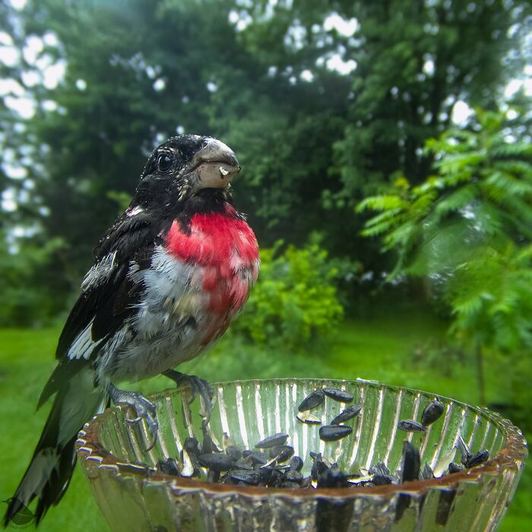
3D distance between the bird near (x=146, y=305) and the black seed near (x=410, y=463): 0.113 metres.
3D distance between the spot at pixel (x=371, y=456) and the spot at pixel (x=118, y=319): 0.110 metres.
3D distance between the spot at pixel (x=193, y=166) and the spot at pixel (x=169, y=415): 0.093 metres.
